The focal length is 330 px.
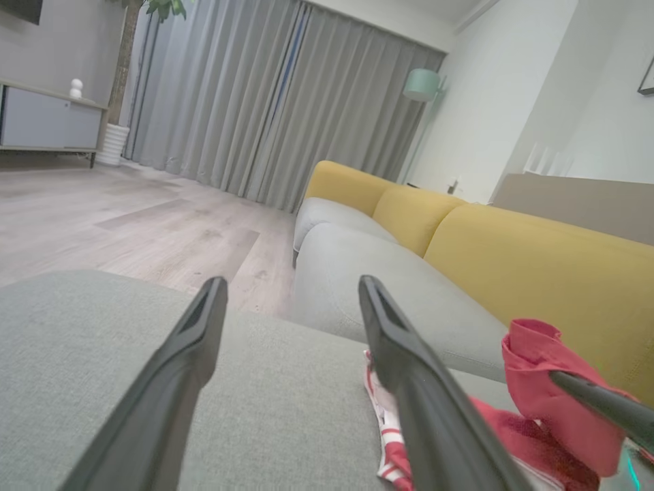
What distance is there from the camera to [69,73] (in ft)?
7.672

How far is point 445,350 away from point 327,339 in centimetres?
33.1

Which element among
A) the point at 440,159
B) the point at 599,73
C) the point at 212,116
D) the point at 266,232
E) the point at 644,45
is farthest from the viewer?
the point at 212,116

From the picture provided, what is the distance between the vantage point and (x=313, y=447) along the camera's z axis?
10.13 inches

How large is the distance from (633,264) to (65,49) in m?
3.319

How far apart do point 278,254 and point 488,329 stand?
143.6 cm

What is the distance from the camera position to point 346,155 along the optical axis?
3706mm

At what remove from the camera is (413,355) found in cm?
7.6

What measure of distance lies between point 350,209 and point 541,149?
4.006 ft

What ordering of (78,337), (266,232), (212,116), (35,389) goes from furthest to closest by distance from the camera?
(212,116) > (266,232) > (78,337) > (35,389)

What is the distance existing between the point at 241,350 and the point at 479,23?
11.720 ft

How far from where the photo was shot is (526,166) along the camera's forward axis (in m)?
1.841

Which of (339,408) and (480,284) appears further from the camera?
(480,284)

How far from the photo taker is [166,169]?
3.547 m

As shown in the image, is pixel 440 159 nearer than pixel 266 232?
No

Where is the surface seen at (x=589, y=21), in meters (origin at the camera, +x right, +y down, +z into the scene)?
(1.312, -1.122, 1.774)

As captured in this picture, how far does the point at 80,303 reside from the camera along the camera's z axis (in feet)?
1.094

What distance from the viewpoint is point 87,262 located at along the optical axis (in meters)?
1.112

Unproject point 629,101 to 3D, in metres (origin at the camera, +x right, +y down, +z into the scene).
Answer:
(1.376, -0.654, 1.625)

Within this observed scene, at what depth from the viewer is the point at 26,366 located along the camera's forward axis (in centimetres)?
22.8

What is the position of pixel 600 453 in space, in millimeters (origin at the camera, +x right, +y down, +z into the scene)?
(201, 152, 249)

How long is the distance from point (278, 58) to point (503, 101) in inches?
88.63
